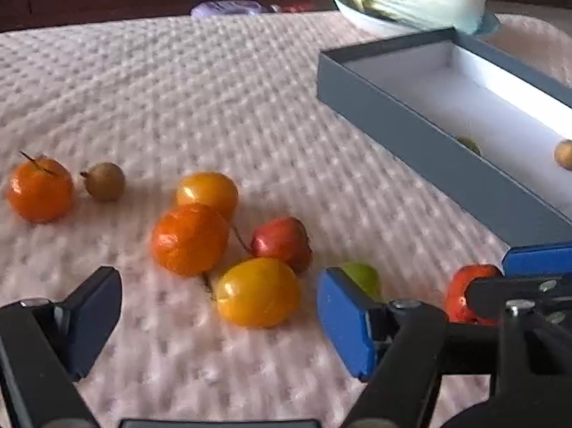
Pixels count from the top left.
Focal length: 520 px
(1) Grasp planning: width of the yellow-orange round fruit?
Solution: 41mm.
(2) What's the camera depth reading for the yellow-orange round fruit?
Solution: 224mm.
